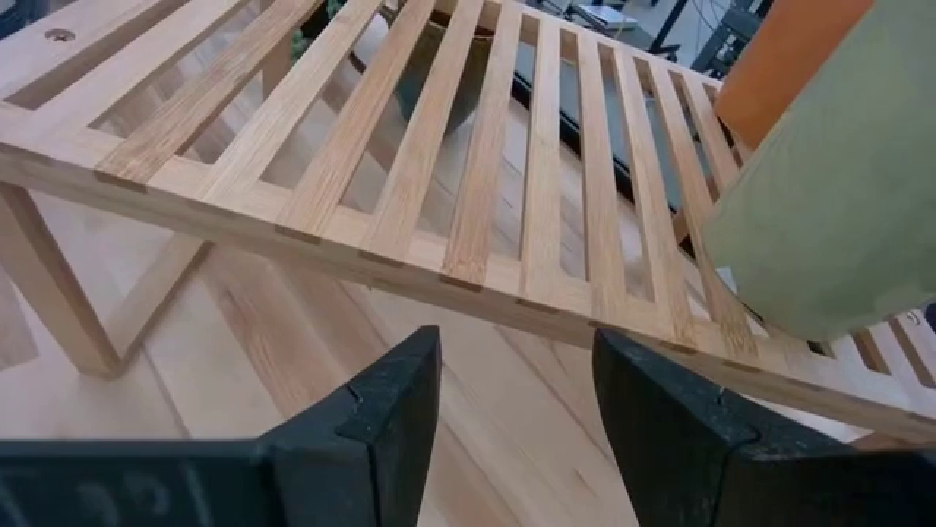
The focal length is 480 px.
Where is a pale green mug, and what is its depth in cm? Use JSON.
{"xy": [834, 205], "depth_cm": 16.3}
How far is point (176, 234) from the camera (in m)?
0.337
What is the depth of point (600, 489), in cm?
30.8
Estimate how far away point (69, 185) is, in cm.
15.2
